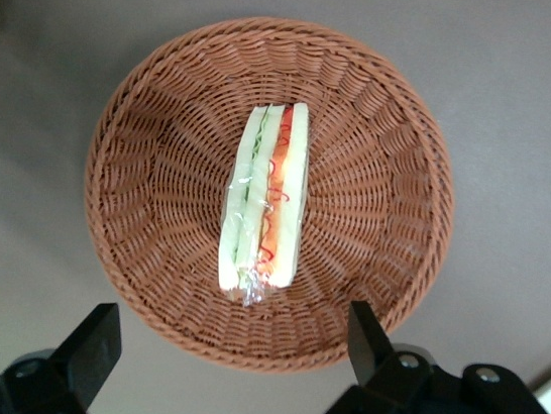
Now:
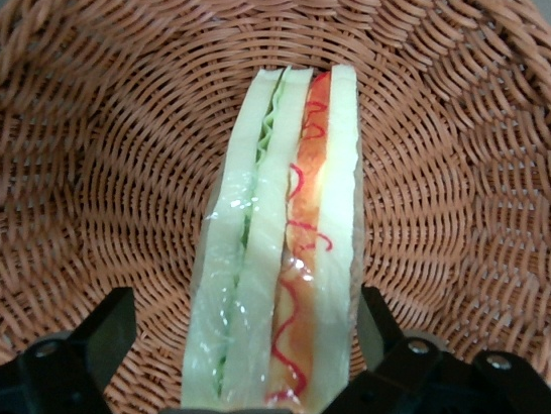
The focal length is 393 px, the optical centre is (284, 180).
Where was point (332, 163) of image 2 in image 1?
[291, 158]
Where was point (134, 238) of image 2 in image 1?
[185, 209]
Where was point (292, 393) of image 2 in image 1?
[267, 260]
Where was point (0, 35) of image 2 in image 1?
[118, 99]
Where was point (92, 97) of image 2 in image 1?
[159, 126]
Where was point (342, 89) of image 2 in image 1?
[299, 117]
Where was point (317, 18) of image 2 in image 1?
[287, 74]
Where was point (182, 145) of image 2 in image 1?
[212, 152]
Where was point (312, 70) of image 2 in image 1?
[285, 105]
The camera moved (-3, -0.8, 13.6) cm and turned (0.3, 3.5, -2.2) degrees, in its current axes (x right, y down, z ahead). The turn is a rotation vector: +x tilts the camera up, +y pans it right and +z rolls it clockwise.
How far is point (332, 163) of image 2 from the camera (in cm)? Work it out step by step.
In image 1: (291, 158)
Lens distortion: small
Without the rotation = (291, 158) rotated by (-0.3, -3.5, 2.2) degrees = (268, 160)
Parallax in x = 268 - 332 = -64 px
Pixels from centre = 268 - 284 = -16 px
Depth = (focal length * move right - pixels from centre * move ahead) / parallax = (393 * (-3) - (-16) * 13.6) / (-64) = (-1179 - (-217.6)) / (-64) = -961.4 / (-64) = 15.0 cm
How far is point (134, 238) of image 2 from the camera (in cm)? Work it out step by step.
In image 1: (185, 209)
Lens distortion: small
Without the rotation = (185, 209) rotated by (-0.3, -3.5, 2.2) degrees = (158, 207)
Parallax in y = 207 - 238 = -31 px
Pixels from centre = 207 - 180 = 27 px
Depth = (focal length * move down - pixels from centre * move ahead) / parallax = (393 * (-0.8) - 27 * 13.6) / (-31) = (-314.4 - 367.2) / (-31) = -681.6 / (-31) = 22.0 cm
